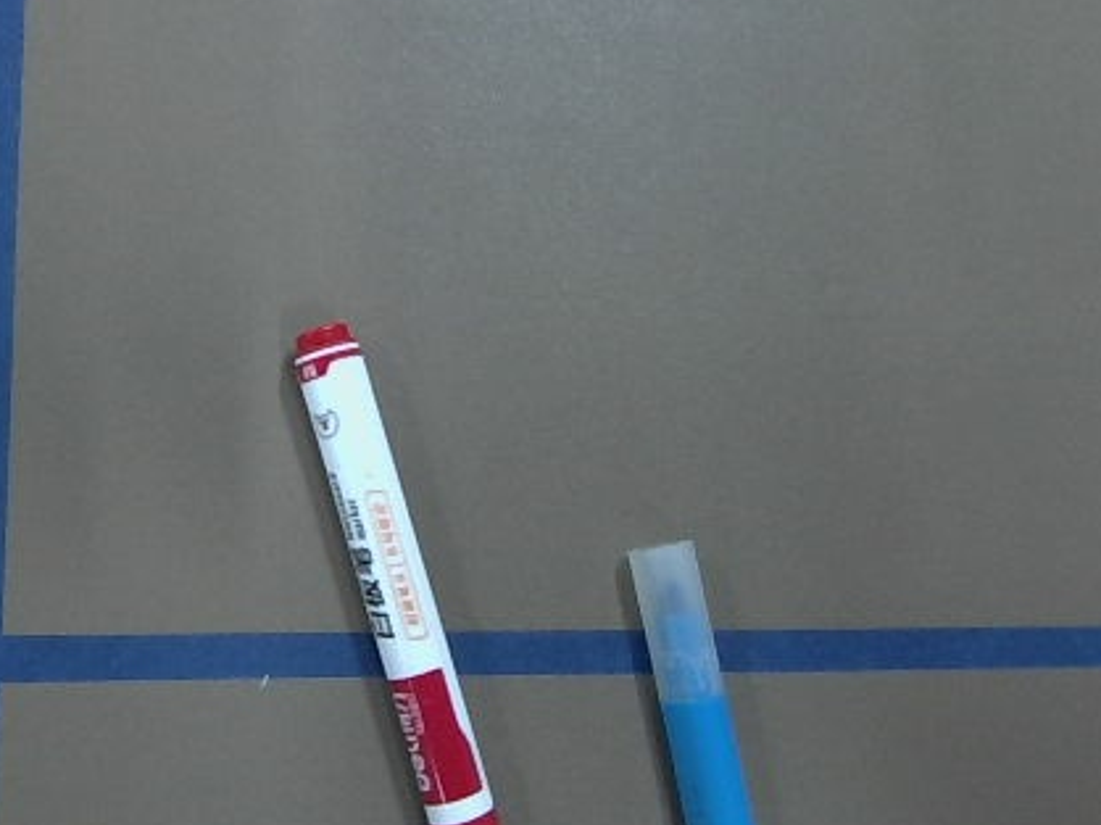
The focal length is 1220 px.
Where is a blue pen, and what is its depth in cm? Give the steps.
Location: (662, 573)
Edge pixels: (674, 766), (736, 753)
Apparent size = sqrt((736 - 674)^2 + (766 - 753)^2) = 63 px
Actual size: about 1.4 cm
Depth = focal length * actual size / apparent size = 1220 * 1.4 / 63 = 27.1 cm
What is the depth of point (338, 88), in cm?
30.0
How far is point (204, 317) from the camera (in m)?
0.29
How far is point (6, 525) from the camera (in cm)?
27.3
